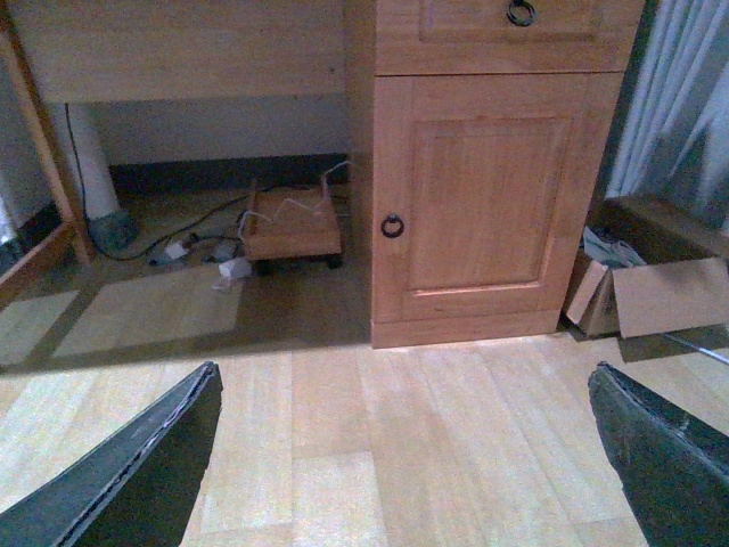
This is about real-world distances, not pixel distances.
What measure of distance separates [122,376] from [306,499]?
48.0cm

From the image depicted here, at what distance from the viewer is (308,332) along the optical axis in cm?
101.2

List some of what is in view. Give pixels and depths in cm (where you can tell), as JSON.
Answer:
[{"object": "open cardboard box", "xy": [649, 291]}, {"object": "cabinet door", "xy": [490, 194], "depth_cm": 80.9}]

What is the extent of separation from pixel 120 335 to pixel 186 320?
143mm

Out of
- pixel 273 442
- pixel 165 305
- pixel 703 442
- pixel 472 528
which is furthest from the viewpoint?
pixel 165 305

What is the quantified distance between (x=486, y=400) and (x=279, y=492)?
0.400 metres

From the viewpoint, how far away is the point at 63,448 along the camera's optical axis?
74.6 centimetres

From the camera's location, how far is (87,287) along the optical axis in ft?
3.885

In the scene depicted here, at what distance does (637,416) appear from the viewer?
8.4 centimetres

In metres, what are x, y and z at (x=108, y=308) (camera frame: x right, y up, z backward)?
(-0.628, -0.072, -1.104)

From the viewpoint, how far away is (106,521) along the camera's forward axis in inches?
2.50

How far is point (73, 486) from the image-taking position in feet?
0.214

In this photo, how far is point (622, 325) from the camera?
0.789m

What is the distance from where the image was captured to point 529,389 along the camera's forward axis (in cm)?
85.9

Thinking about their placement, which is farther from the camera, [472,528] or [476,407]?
[476,407]

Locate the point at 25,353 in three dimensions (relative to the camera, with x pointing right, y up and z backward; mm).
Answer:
(-728, -161, -964)

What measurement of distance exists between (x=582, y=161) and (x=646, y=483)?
2.715 ft

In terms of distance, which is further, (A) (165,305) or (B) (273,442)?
(A) (165,305)
